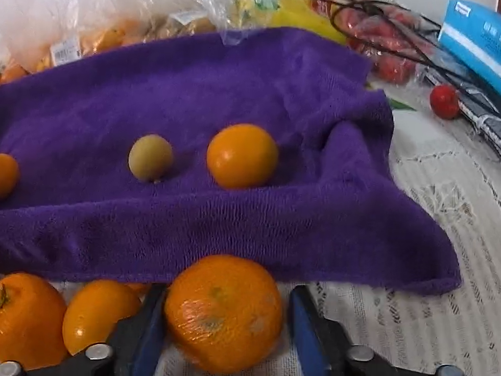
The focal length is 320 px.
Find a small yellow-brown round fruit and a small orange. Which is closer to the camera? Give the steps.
Small yellow-brown round fruit: at (151, 154), depth ≈ 16.6 cm
Small orange: at (242, 157), depth ≈ 14.4 cm
Compare the depths: 14.4 < 16.6
Answer: small orange
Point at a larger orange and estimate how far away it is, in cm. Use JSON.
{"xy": [224, 306], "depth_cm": 9.5}
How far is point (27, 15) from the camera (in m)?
0.240
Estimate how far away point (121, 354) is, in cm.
7.7
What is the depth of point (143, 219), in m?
0.119
